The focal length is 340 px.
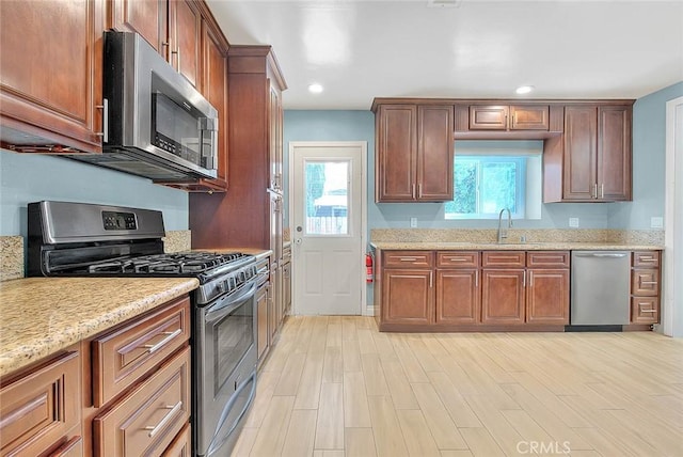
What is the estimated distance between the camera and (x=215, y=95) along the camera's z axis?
2.42 metres

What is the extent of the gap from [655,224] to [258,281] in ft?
13.3

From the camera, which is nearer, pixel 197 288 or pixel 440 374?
pixel 197 288

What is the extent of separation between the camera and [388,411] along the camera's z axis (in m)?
2.04

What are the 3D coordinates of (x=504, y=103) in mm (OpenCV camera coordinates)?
(1805, -1391, 3740)

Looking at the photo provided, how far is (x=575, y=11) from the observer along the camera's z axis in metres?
2.18

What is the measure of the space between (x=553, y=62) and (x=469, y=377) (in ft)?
8.82

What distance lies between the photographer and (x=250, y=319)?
209cm

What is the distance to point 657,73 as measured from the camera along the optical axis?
3.10 metres

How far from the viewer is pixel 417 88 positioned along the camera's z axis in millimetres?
3449

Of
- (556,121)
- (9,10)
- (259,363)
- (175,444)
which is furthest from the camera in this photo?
(556,121)

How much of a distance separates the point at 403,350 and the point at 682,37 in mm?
3231

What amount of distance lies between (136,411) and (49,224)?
2.97ft

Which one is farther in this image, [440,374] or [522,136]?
[522,136]

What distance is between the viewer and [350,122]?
415cm

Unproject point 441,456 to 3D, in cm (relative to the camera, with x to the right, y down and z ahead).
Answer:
(48, 111, 164)

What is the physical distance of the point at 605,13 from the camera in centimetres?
221

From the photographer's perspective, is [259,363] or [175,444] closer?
[175,444]

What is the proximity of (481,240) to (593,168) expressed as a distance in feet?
4.67

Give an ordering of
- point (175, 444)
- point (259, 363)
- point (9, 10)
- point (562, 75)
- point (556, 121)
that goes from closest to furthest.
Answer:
point (9, 10)
point (175, 444)
point (259, 363)
point (562, 75)
point (556, 121)

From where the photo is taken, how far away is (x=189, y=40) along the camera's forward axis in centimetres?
197

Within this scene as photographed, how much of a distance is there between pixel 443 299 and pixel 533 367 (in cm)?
101

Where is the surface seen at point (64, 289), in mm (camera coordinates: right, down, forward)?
(-914, 203, 1113)
